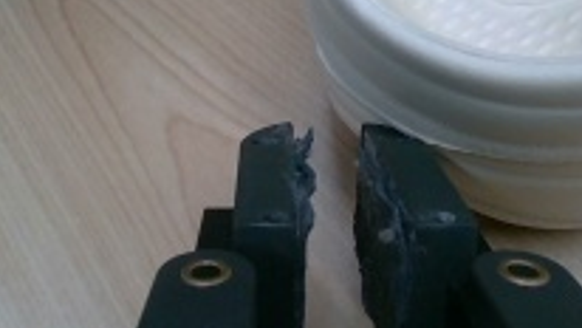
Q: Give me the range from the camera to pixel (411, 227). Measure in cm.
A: about 7.3 centimeters
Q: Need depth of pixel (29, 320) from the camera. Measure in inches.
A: about 5.2 inches
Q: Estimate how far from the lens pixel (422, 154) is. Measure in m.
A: about 0.088 meters
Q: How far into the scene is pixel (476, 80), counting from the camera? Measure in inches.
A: about 3.2 inches
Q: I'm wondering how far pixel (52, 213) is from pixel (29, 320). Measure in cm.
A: about 2.5 centimeters
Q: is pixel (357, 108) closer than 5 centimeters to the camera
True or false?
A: false
